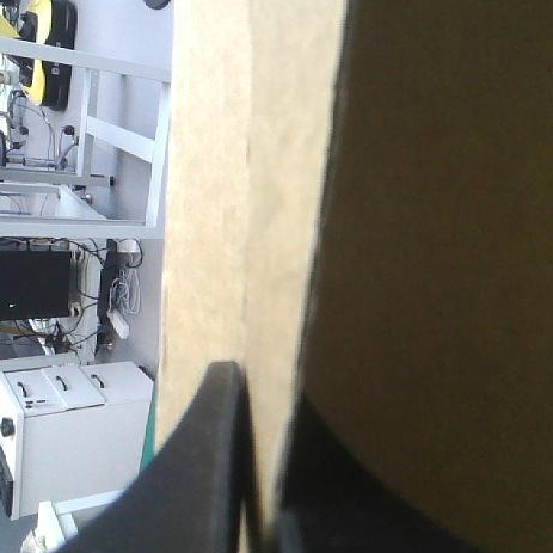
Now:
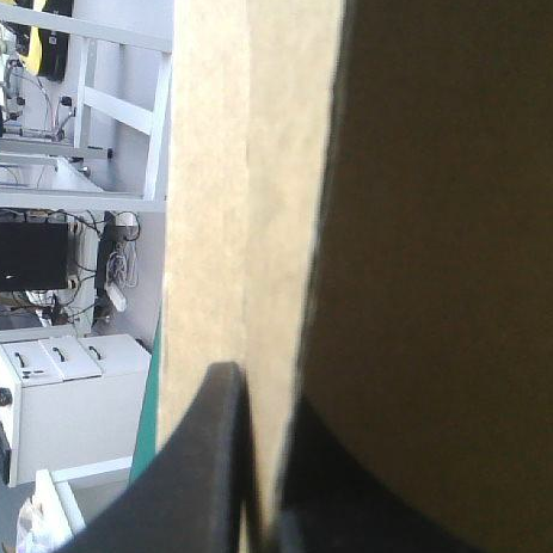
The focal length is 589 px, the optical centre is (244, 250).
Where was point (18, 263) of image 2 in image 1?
[21, 291]
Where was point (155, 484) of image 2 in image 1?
on the gripper
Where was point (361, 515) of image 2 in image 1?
on the gripper
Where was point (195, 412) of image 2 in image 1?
on the gripper
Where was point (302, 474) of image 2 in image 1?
on the gripper
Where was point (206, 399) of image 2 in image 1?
on the gripper
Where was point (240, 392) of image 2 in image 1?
on the gripper
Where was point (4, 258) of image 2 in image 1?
[7, 287]
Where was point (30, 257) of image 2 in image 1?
[33, 285]
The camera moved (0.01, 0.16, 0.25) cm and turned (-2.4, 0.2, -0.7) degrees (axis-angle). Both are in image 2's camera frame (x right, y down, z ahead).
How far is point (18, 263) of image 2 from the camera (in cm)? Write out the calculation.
Match in image 1: (21, 291)
Lens distortion: small
Corrected for the turn = (21, 291) rotated by (2.4, -0.2, 0.7) degrees = (19, 264)
Parallax in x = 19 - 18 = 1 px, too small to triangulate
Depth ≈ 241.3 cm
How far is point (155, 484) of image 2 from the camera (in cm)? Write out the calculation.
Match in image 1: it moves with the camera, so can't triangulate
Depth ≈ 7.6 cm
